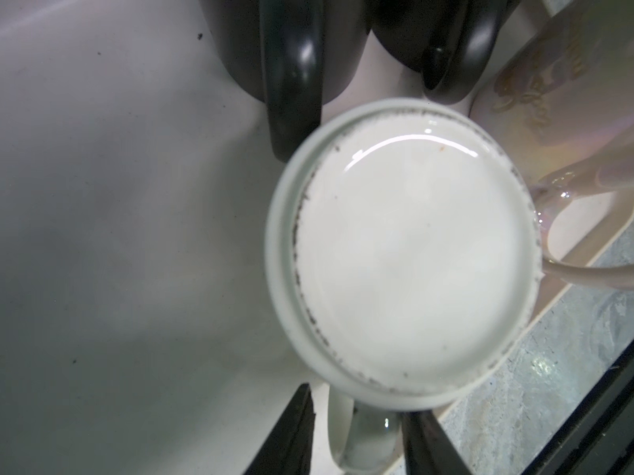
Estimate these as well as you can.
Operator: If the white mug near (396, 255) were put where the inverted pink mug near (597, 102) is and the inverted pink mug near (597, 102) where the white mug near (396, 255) is, would the inverted pink mug near (597, 102) be moving away from the camera? Return JSON.
Robot: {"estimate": "no"}
Operator: If I tell someone standing where the camera is to look left of the white mug near (396, 255) to find the inverted pink mug near (597, 102), is that correct advice? Return JSON.
Robot: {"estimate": "no"}
Operator: Would shifting the white mug near (396, 255) a little to the left in the picture bring it closer to the inverted pink mug near (597, 102) there? Return JSON.
Robot: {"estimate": "no"}
Operator: If you read the image row by row starting at the top edge, which of the white mug near (396, 255) or the inverted pink mug near (597, 102) comes up first? Return JSON.
Robot: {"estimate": "the inverted pink mug"}
